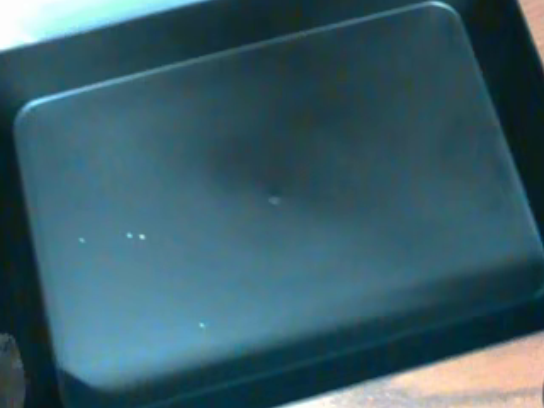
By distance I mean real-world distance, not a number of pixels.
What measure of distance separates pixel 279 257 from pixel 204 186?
0.053m

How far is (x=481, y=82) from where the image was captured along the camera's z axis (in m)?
0.294

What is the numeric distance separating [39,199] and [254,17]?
0.144 metres

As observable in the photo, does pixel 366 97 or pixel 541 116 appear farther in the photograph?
pixel 366 97

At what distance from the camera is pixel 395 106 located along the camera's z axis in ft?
0.956

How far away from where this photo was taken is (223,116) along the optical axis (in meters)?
0.291

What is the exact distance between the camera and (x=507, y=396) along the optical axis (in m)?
0.269

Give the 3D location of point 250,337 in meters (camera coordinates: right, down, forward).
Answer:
(-0.010, 0.065, 0.272)

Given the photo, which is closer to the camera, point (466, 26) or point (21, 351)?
point (21, 351)

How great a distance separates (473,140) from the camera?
0.288 m

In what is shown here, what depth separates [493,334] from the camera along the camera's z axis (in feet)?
0.841

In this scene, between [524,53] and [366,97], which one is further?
[366,97]

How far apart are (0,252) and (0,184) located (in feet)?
0.116

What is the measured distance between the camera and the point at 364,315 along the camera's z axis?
273mm

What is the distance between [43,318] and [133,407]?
0.202 feet

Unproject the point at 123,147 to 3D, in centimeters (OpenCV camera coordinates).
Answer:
(-7.8, -3.0, 28.8)

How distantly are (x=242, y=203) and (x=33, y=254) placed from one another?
0.353 ft

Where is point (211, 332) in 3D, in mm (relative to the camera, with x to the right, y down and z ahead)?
(-29, 62, 272)

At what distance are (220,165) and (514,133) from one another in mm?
153

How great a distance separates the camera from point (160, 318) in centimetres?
27.3

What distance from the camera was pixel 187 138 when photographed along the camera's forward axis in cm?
28.9
